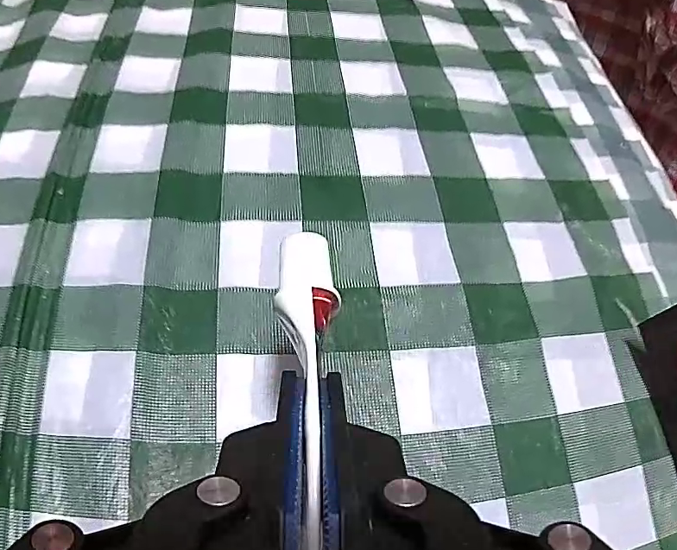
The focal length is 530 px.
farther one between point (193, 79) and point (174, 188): Point (193, 79)
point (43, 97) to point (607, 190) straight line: 29.9 centimetres
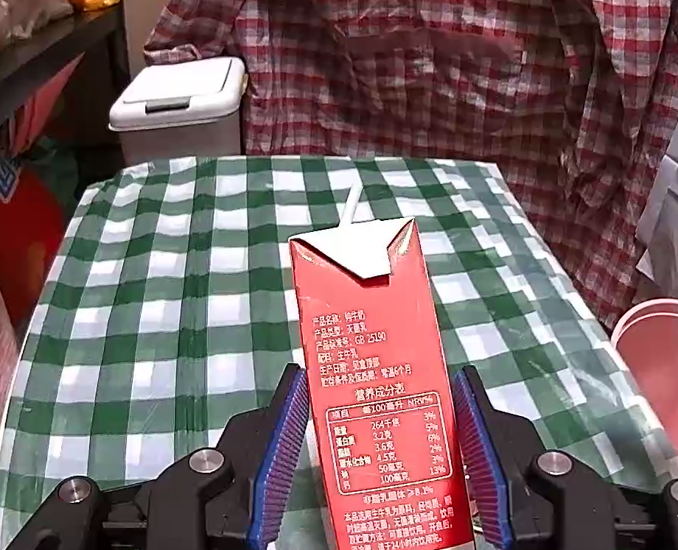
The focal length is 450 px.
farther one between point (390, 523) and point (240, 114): Point (240, 114)
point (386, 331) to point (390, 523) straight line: 5.3 centimetres
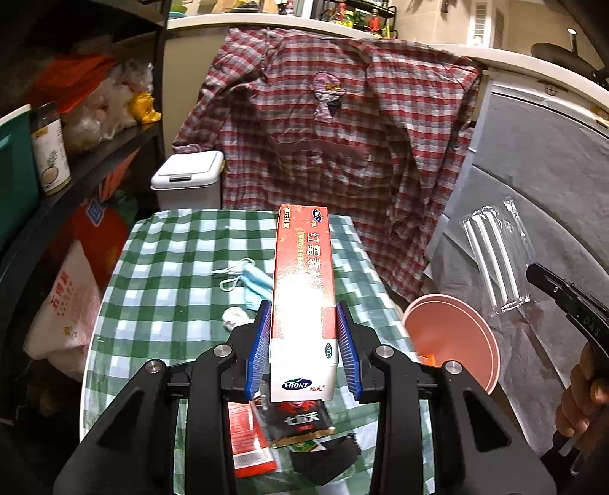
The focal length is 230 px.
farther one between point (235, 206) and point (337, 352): Point (235, 206)
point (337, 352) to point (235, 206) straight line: 77.0 centimetres
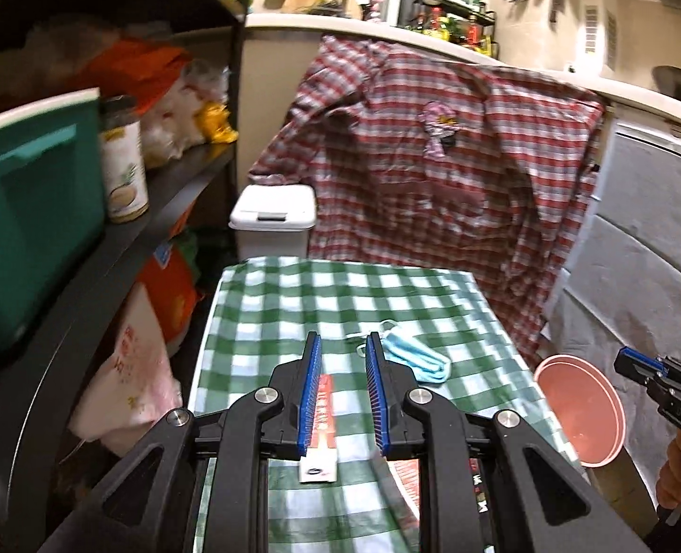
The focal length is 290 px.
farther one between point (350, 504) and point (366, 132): Point (366, 132)
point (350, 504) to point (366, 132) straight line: 75.6 centimetres
